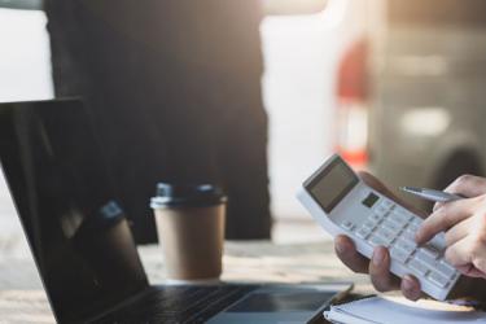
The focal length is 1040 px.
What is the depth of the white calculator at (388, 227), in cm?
124.0
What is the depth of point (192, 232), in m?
1.494
